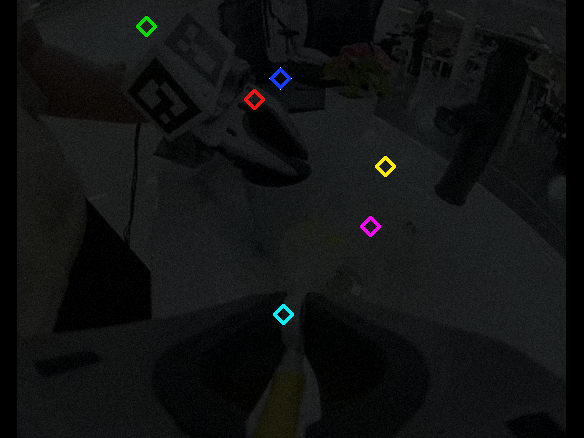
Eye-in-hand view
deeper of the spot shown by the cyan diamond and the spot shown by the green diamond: The spot shown by the green diamond
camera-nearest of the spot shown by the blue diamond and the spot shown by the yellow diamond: The spot shown by the yellow diamond
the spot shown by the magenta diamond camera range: 25.6 centimetres
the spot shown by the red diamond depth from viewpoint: 21.1 centimetres
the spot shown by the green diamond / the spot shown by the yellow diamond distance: 429.4 centimetres
